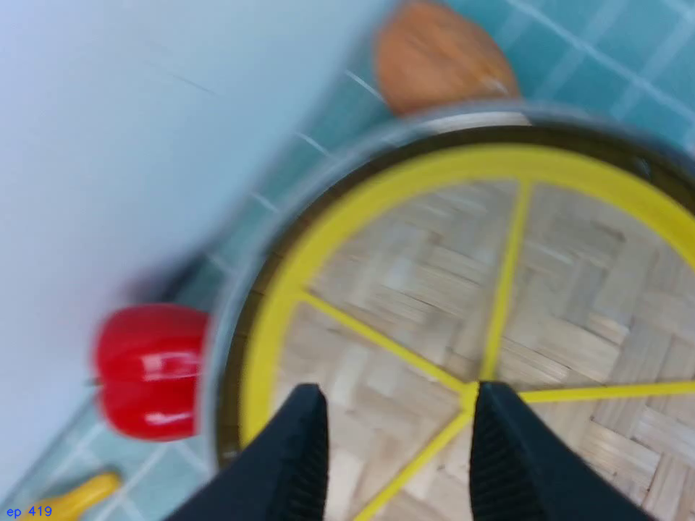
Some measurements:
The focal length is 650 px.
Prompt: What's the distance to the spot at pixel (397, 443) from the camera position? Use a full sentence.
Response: The distance between the lens and the spot at pixel (397, 443) is 26.3 cm.

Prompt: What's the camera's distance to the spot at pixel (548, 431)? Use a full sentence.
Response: The depth at the spot at pixel (548, 431) is 9.5 cm.

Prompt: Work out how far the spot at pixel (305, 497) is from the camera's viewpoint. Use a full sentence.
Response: The photo places the spot at pixel (305, 497) at a depth of 9.4 cm.

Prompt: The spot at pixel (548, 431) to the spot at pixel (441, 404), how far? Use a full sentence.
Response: The Euclidean distance from the spot at pixel (548, 431) to the spot at pixel (441, 404) measures 16.9 cm.

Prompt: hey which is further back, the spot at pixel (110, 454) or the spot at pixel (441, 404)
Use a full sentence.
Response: As for the spot at pixel (110, 454) and the spot at pixel (441, 404), the farther away is the spot at pixel (110, 454).

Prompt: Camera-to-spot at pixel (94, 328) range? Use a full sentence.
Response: The distance between the lens and the spot at pixel (94, 328) is 37.2 cm.

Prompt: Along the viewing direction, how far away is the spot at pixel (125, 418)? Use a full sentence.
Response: Looking through the camera, the spot at pixel (125, 418) is about 31.5 cm away.

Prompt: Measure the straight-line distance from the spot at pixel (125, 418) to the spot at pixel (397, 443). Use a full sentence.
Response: The distance of the spot at pixel (125, 418) from the spot at pixel (397, 443) is about 13.5 cm.

